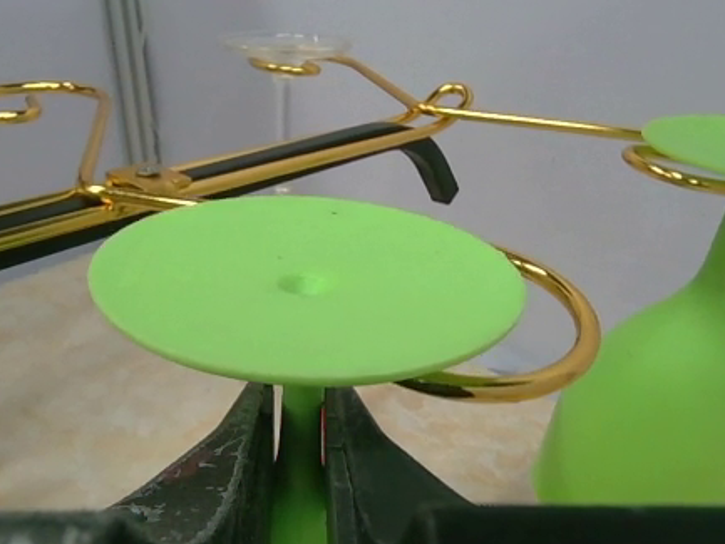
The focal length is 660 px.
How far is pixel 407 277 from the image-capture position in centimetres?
12.4

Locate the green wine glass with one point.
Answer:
[307, 285]

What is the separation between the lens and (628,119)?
48.4 cm

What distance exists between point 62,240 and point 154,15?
27.90 inches

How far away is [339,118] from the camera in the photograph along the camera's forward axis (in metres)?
0.659

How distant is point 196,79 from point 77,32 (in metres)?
0.153

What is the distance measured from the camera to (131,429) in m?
0.502

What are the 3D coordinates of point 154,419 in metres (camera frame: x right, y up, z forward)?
(-0.167, -0.119, 0.514)

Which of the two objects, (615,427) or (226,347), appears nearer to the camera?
(226,347)

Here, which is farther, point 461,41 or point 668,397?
point 461,41

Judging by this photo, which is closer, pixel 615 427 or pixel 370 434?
pixel 370 434

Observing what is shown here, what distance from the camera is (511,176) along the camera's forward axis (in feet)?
1.833

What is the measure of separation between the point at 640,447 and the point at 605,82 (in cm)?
32.2

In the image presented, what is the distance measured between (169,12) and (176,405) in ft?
1.579

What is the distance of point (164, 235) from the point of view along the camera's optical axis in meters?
0.128

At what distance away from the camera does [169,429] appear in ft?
1.653

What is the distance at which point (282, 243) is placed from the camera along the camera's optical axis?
0.432ft

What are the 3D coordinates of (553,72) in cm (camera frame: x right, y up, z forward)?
(14.2, 14.9, 50.8)
